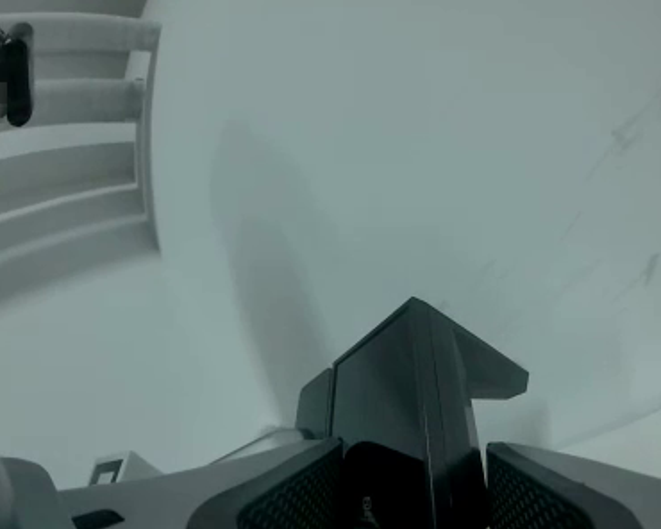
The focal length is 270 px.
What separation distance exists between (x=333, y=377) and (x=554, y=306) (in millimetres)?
168

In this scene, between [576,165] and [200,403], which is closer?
[576,165]

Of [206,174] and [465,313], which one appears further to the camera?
[206,174]

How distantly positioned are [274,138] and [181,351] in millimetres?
631

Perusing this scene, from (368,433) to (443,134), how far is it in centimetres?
21.6

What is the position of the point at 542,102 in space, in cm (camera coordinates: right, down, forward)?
(13.7, -12.2, 14.0)

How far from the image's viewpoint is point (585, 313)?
135 mm

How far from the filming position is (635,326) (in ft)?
0.353

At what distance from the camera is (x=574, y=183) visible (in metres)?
0.134

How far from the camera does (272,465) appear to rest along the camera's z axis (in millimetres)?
79

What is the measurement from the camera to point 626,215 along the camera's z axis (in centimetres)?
11.0

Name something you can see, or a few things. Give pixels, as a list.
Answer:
- glossy black telephone (415, 386)

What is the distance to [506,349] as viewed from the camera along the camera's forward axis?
18.3cm

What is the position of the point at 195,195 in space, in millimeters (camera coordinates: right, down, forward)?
(-275, -140, 556)

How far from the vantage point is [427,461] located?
0.258ft

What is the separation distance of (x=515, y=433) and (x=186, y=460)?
28.47 inches

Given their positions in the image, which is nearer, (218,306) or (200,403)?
(218,306)

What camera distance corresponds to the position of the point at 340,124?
27.0 cm
